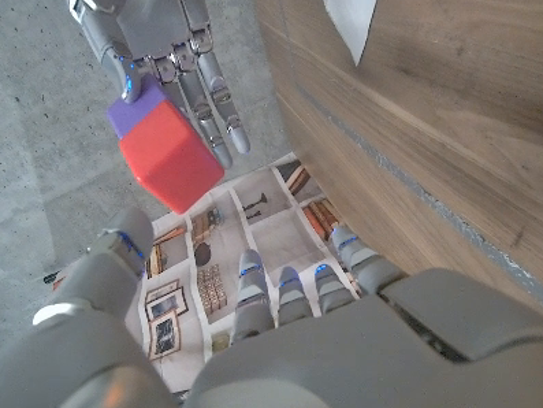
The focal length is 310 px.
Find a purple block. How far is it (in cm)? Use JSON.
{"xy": [127, 114], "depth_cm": 19.6}
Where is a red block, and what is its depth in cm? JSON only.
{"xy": [173, 163], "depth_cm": 17.5}
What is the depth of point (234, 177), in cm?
100.1
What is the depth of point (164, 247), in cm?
88.3
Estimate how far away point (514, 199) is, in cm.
23.9
